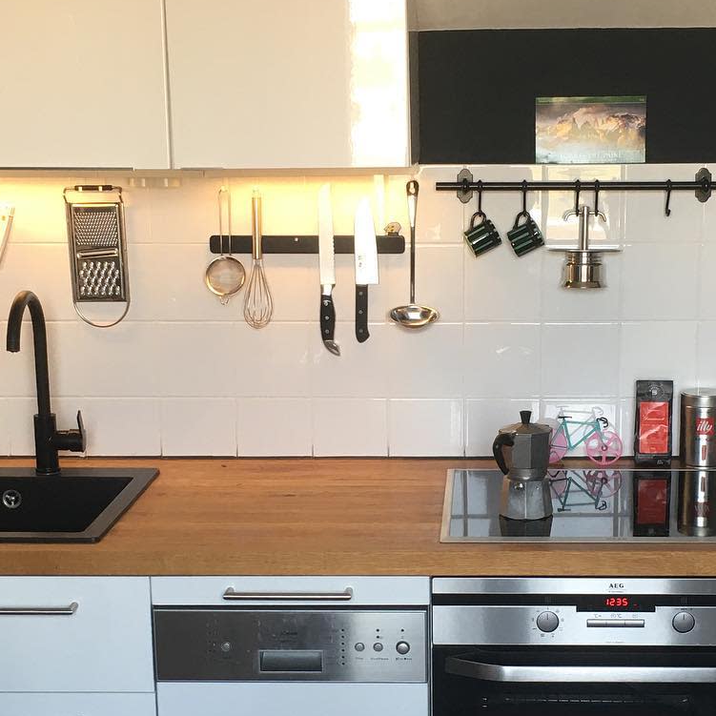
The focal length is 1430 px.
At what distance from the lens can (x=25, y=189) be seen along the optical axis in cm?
315

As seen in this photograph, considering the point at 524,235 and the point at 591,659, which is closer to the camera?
the point at 591,659

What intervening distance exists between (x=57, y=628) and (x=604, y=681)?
3.21 feet

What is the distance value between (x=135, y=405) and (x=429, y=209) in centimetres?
79

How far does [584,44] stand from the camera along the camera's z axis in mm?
3050

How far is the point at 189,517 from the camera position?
8.98 ft

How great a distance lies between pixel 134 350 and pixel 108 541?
27.8 inches

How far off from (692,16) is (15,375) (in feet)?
5.43

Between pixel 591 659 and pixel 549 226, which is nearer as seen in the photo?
pixel 591 659

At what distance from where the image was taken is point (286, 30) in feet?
8.92

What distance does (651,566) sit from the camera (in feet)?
8.07

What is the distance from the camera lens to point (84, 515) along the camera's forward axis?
307 cm

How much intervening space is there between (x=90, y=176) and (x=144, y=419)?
1.77 feet

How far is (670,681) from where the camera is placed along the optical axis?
247 cm

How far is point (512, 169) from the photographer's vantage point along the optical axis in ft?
10.1

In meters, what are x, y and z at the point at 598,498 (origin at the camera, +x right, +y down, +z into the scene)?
(0.48, 0.28, 2.84)

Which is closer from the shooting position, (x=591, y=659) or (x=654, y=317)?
(x=591, y=659)

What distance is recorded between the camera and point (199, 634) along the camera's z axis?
101 inches

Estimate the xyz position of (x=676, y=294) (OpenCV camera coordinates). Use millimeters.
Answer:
(696, -140, 3103)

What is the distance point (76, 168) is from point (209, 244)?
0.42m

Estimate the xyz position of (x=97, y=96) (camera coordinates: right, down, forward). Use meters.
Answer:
(-0.49, -0.49, 2.75)
